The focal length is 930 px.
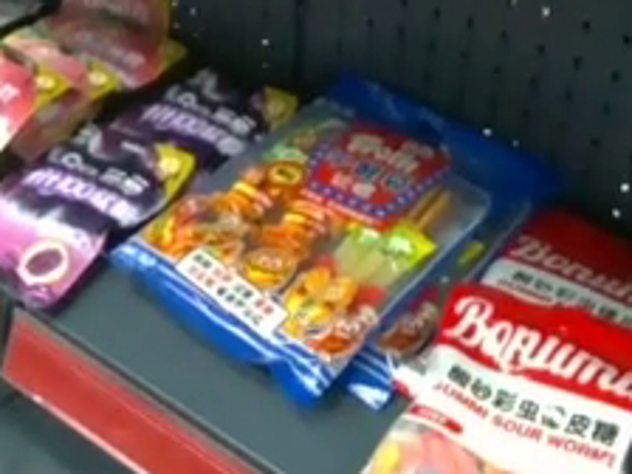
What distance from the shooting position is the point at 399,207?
58.5cm

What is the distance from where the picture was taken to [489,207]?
0.597m

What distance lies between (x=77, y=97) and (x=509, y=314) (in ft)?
1.185

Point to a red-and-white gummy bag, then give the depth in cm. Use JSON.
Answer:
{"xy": [526, 433], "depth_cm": 46.7}

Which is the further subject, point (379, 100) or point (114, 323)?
point (379, 100)

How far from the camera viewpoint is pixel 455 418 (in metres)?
0.477

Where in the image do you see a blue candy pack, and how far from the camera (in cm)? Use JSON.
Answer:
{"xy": [328, 235], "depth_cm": 56.6}

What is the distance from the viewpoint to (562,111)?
611 mm

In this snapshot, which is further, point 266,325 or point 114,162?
point 114,162

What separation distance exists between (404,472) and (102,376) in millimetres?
182

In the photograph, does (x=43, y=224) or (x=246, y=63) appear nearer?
(x=43, y=224)

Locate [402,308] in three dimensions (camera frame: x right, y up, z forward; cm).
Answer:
(4.8, -4.3, 54.2)

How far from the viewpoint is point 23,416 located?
96.9 cm

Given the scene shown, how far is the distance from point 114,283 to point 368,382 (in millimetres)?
170

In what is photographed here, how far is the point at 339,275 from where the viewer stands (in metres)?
0.544

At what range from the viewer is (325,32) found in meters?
0.689

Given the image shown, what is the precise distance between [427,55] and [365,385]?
24.6cm

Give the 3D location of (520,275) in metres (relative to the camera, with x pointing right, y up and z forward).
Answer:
(0.121, -0.024, 0.569)

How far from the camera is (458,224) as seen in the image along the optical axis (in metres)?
0.581
